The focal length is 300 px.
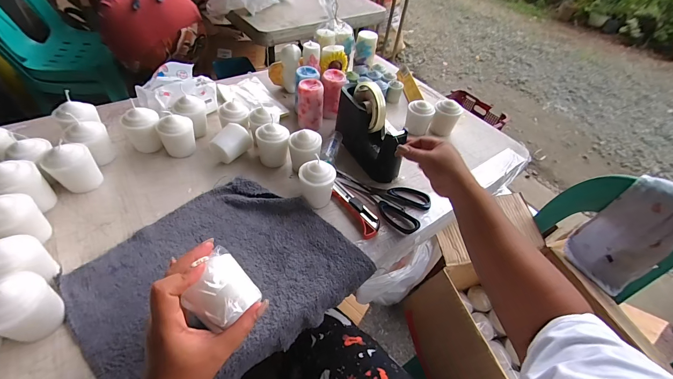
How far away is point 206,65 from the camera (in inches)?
67.33

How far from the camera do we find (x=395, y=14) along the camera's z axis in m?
2.413

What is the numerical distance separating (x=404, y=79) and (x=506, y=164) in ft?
1.095

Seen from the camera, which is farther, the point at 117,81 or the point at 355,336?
the point at 117,81

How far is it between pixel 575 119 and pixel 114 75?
2928 millimetres

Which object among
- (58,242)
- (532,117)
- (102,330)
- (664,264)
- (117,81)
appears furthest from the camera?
(532,117)

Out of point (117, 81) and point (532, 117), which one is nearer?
point (117, 81)

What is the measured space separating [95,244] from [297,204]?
0.927 ft

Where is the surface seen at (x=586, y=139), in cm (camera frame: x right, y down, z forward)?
(175.1, -34.7, 209.7)

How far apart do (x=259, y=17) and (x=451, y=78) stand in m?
2.072

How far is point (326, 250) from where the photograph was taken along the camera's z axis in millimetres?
438

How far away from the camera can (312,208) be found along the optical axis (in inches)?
19.23

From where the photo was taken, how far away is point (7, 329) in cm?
29.2

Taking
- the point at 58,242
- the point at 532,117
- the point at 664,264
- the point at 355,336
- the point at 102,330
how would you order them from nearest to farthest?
the point at 102,330 < the point at 58,242 < the point at 355,336 < the point at 664,264 < the point at 532,117

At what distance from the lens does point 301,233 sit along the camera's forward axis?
0.454 metres

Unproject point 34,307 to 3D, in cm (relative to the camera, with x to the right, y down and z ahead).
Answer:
(-30.7, 12.0, 30.4)

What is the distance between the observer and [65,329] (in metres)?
0.338

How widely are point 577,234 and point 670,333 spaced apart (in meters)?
1.111

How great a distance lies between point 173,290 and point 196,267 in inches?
1.06

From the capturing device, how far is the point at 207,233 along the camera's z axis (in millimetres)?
440

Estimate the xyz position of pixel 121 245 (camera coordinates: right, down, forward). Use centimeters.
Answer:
(-29.6, 7.7, 41.4)

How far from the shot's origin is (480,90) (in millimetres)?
2496

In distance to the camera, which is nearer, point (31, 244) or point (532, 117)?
point (31, 244)
